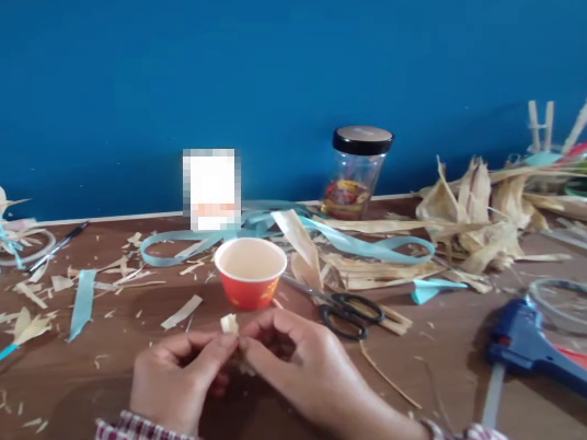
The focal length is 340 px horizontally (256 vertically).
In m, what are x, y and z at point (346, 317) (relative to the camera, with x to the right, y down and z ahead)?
(0.049, 0.133, 0.426)

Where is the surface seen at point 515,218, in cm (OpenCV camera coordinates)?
(27.9, -1.2, 56.3)

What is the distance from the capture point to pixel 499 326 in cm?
43.7

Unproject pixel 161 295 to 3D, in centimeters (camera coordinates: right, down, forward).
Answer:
(-15.7, 12.1, 41.0)

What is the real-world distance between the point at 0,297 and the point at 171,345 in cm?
25.7

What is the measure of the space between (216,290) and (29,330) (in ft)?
0.679

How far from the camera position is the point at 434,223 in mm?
564

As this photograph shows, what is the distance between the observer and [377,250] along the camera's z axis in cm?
51.2

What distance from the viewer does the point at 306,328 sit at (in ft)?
1.039

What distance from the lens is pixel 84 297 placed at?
1.260 ft

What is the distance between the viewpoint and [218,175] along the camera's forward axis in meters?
0.480

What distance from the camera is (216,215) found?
510 millimetres

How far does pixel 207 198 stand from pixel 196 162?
70 millimetres

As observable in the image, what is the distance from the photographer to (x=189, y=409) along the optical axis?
26.1 centimetres

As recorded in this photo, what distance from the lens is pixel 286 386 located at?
0.928ft

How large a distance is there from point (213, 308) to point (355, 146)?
0.314m
